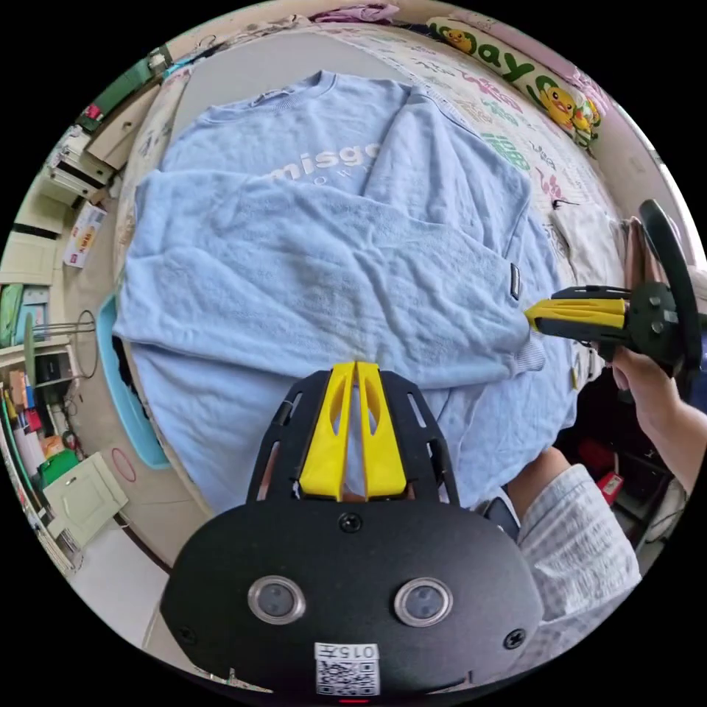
**Straight-line distance, the spot at column 324, row 231 to the spot at column 200, row 446?
(a) 25.1cm
(b) 49.6cm**
(a)

**At what distance from the camera does the spot at column 228, row 437 appear?
(a) 17.4cm
(b) 8.2cm**
(a)

**For the spot at column 200, row 446 and the spot at column 441, row 217, whose distance to the camera is larger?
(a) the spot at column 441, row 217
(b) the spot at column 200, row 446**
(b)

**What distance separates the spot at column 237, row 465 from the camera?
(a) 17.6cm
(b) 11.6cm**
(a)

**Camera distance of the spot at column 171, row 399?
(a) 5.8cm
(b) 16.8cm
(c) 9.9cm**
(b)

**Can you tell how far the spot at column 427, row 384 is from the camera?
(a) 6.6cm
(b) 4.1cm
(c) 10.7cm
(d) 17.3cm**
(d)

